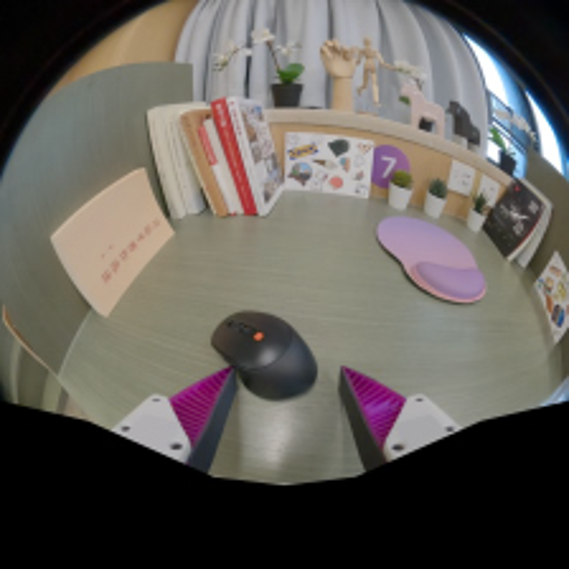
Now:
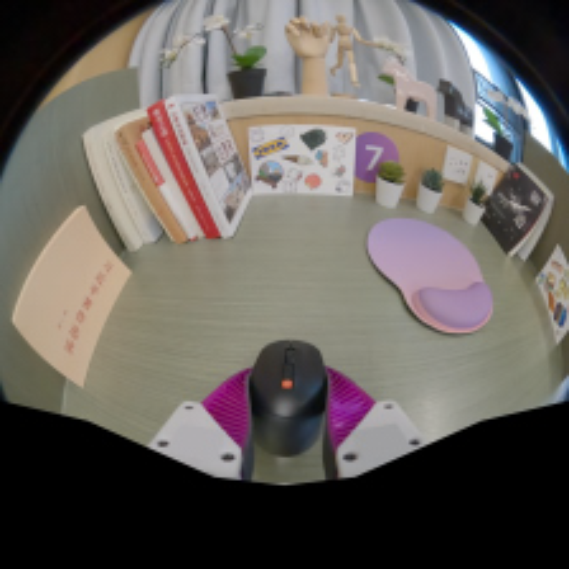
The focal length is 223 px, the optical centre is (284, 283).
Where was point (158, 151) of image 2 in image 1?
[216, 137]
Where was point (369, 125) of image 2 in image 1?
[386, 139]
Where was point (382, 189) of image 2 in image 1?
[394, 193]
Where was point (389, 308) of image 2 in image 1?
[391, 274]
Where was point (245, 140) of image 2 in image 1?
[282, 143]
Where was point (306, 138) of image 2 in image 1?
[332, 146]
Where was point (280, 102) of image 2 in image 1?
[313, 114]
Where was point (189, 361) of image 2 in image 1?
[222, 293]
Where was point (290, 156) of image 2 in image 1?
[319, 159]
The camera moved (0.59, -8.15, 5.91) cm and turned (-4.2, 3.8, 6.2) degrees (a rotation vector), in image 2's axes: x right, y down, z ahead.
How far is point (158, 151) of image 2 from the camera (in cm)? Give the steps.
In image 1: (216, 137)
Lens distortion: too large to triangulate
Estimated depth ≈ 23.0 cm
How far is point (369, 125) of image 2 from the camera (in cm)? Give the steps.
In image 1: (386, 139)
Lens distortion: too large to triangulate
Estimated depth ≈ 33.0 cm
